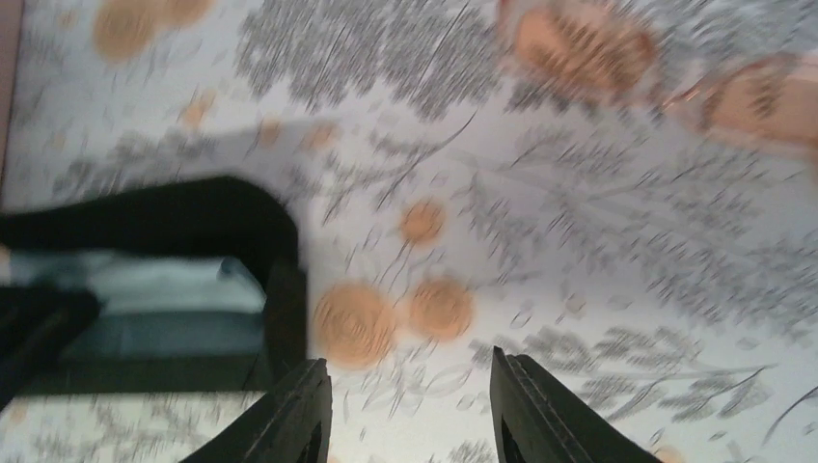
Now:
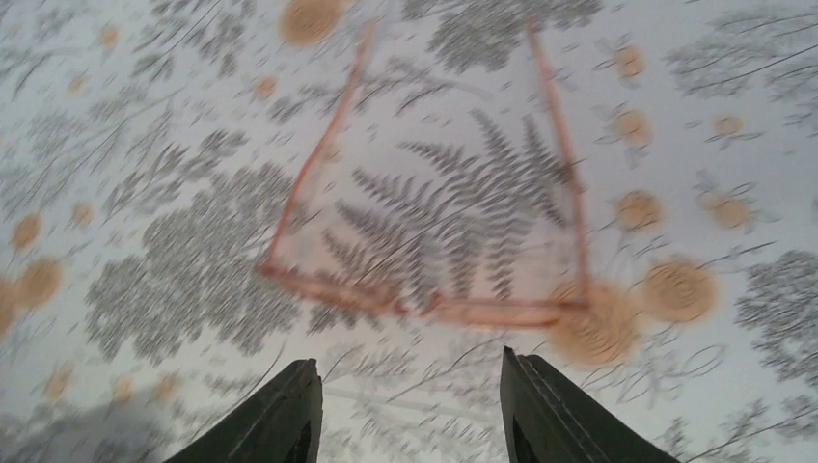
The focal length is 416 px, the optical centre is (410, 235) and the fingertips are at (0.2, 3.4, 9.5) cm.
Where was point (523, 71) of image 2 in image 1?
out of view
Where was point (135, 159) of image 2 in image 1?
out of view
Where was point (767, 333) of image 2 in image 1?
out of view
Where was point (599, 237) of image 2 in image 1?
out of view
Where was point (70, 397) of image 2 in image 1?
[208, 127]
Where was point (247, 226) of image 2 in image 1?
out of view
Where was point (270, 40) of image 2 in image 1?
out of view
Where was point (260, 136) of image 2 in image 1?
out of view
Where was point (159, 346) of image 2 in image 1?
[320, 94]
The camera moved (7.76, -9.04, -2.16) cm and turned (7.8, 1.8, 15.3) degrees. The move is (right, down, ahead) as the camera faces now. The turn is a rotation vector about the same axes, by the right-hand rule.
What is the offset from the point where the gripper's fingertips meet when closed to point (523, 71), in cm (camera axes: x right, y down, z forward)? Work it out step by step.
Same point in image 1: out of view, so can't triangulate
Depth ≈ 22.0 cm
Right of the camera = (x − centre x) × depth ÷ focal length = (523 − 410) × 22.0 ÷ 416 = 6.0 cm
Down from the camera = (y − centre y) × depth ÷ focal length = (71 − 235) × 22.0 ÷ 416 = -8.7 cm
Offset = (right, down, depth) − fingertips = (6.0, -8.7, 22.0) − (0.2, 3.4, 9.5) = (5.8, -12.1, 12.5) cm
Would the fingertips close on that exact spot? no
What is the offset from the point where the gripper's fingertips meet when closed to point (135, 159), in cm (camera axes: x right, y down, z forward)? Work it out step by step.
Same point in image 1: out of view, so can't triangulate
Depth ≈ 26.5 cm
Right of the camera ≈ -17.8 cm
Down from the camera ≈ -4.9 cm
Offset = (right, down, depth) − fingertips = (-17.8, -4.9, 26.5) − (0.2, 3.4, 9.5) = (-18.0, -8.3, 17.0) cm
Would the fingertips close on that exact spot? no
